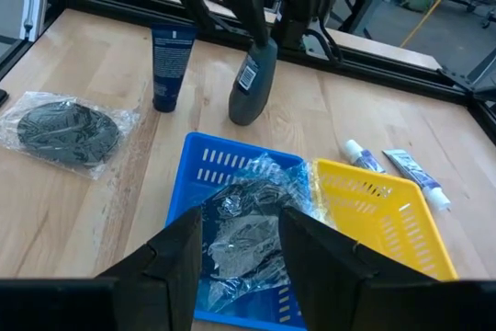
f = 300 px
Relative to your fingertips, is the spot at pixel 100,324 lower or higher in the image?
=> The spot at pixel 100,324 is lower in the image.
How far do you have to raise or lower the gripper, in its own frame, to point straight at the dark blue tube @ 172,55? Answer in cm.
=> It's 5.5 cm up in the gripper's frame.
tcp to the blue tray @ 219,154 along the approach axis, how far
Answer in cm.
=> Approx. 16.9 cm.
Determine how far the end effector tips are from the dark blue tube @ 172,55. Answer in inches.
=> Distance is 9.6 in.
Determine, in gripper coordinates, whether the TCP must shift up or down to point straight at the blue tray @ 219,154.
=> It's down.
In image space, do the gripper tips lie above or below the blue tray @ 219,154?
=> The gripper tips appear below the blue tray @ 219,154 in the photo.
